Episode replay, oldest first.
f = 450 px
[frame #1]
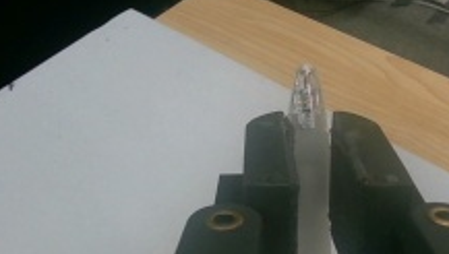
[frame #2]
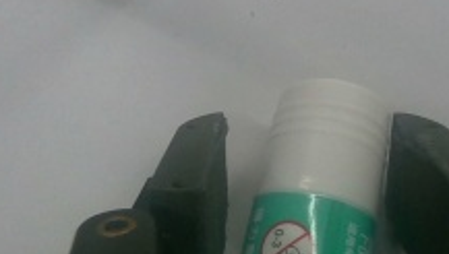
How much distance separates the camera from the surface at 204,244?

Estimated at 7.2 cm.

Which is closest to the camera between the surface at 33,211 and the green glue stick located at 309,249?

That would be the green glue stick located at 309,249.

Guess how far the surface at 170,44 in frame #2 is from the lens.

Close to 13.1 cm.

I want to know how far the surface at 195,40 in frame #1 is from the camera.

About 38.8 cm.

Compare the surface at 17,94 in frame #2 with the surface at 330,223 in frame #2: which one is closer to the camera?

That's the surface at 330,223 in frame #2.

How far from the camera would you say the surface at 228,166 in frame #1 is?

The depth is 29.7 cm.

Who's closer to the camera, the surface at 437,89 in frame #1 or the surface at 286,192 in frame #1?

The surface at 286,192 in frame #1 is nearer.

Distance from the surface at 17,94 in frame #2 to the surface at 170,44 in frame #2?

Somewhere around 4.3 cm.

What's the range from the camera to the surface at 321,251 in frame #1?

It's 8.8 cm away.

